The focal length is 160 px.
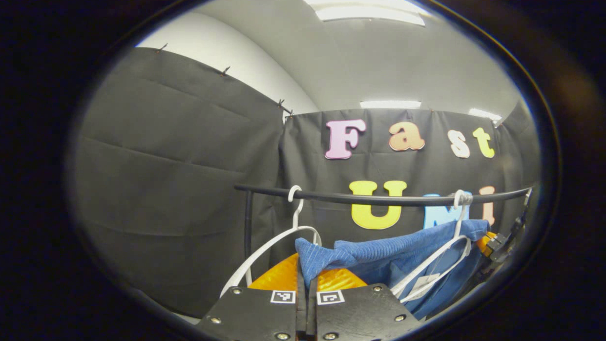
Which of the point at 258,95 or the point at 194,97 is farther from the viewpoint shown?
the point at 258,95

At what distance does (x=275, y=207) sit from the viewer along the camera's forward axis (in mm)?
945

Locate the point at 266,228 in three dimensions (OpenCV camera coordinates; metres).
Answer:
(-0.223, 0.400, 0.868)

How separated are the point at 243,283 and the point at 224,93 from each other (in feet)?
4.408

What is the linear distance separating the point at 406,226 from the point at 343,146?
2.305ft

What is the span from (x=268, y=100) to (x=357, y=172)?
92.1 cm

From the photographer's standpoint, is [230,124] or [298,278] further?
[230,124]

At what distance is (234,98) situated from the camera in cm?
84.5

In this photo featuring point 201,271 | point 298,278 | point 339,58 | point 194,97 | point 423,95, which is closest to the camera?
point 298,278

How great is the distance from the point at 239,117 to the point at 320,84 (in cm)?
166.6

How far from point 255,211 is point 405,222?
0.876m

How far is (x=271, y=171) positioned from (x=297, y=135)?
1.188 feet

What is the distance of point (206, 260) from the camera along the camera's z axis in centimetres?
55.3

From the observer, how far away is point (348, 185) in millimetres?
921

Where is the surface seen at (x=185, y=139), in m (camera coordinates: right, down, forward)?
(-0.559, -0.166, 0.570)

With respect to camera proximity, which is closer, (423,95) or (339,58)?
(339,58)

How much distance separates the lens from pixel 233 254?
686mm

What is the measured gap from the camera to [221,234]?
0.664 metres

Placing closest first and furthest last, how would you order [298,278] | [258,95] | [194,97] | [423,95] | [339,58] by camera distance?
[298,278] → [194,97] → [258,95] → [339,58] → [423,95]

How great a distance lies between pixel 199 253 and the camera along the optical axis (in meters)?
0.535

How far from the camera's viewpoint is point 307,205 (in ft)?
3.009

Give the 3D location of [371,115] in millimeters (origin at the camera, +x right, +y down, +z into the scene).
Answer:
(507, -465, 1000)

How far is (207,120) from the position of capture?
0.681 metres
